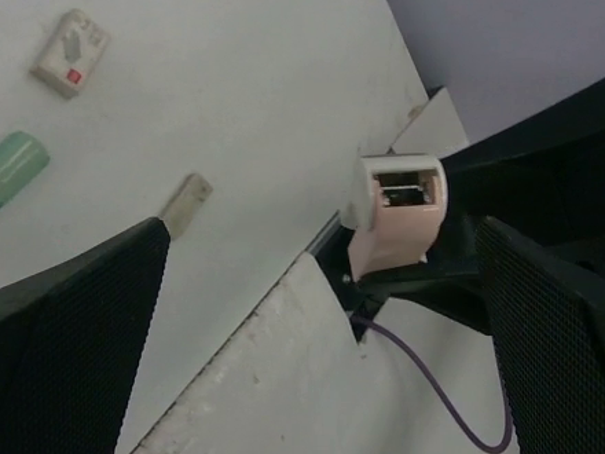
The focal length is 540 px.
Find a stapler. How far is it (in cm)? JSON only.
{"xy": [396, 213], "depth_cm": 17.7}
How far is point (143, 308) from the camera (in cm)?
12.8
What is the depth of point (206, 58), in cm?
46.6
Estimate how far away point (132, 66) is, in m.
0.41
